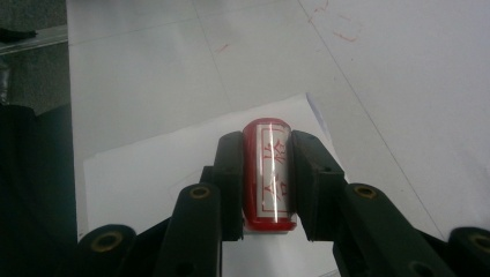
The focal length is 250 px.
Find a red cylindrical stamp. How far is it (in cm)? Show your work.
Pixel: (267, 186)
Edges: (264, 118), (270, 231)
Size in the image = √((270 - 264)² + (231 - 118)²) = 113 px
Physical size ≈ 4.4 cm
Distance = focal length × physical size / size in the image = 250 × 4.4 / 113 = 9.7 cm
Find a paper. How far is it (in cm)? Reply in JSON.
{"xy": [138, 174], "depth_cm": 15.2}
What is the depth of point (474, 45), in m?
0.21
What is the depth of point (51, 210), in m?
0.22
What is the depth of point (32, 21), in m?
1.05
